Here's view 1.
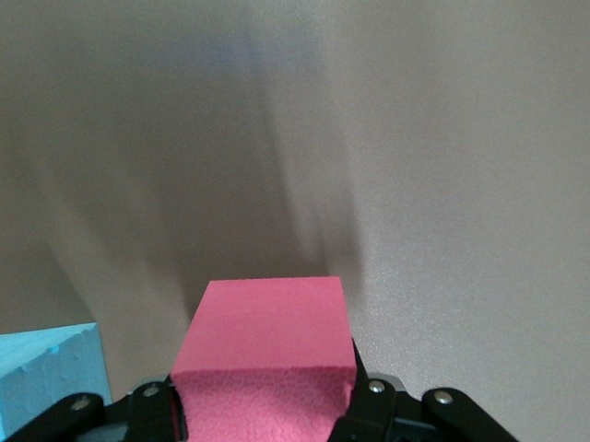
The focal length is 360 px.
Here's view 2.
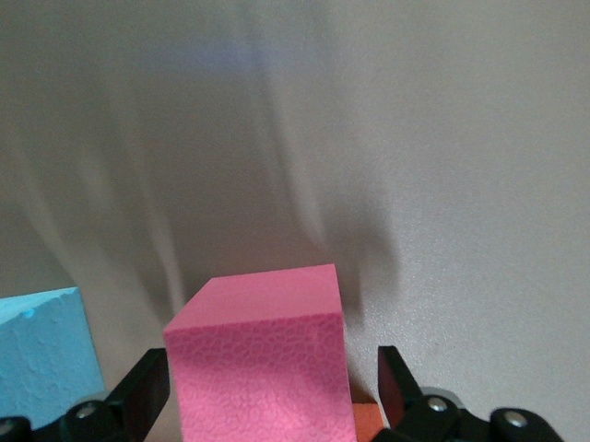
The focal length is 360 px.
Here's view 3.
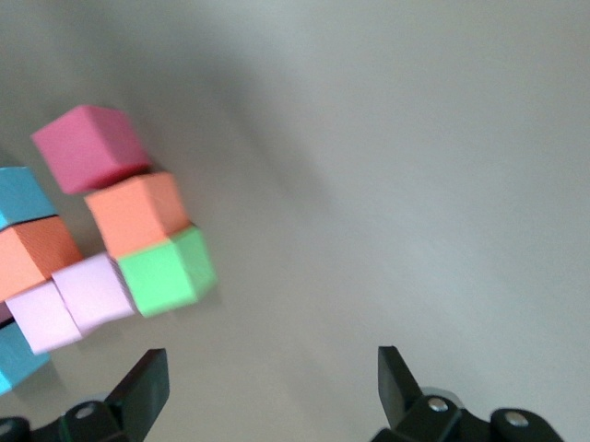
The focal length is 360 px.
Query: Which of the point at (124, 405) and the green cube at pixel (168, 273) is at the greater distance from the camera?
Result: The green cube at pixel (168, 273) is farther.
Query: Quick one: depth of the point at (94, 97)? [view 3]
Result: About 37.4 centimeters from the camera.
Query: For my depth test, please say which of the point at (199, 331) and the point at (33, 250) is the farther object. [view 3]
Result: The point at (199, 331) is farther.
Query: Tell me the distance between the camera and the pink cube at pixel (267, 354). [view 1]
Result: The depth is 11.7 centimeters.
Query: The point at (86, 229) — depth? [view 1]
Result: Maybe 18.6 centimeters.
